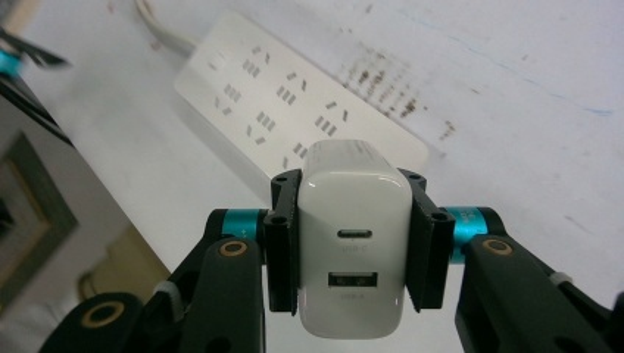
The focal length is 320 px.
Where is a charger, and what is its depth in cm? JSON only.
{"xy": [353, 191], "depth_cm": 8.0}
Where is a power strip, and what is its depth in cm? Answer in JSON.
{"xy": [258, 94], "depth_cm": 25.5}
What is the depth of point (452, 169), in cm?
22.5
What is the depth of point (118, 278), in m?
0.447
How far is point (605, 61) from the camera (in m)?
0.206
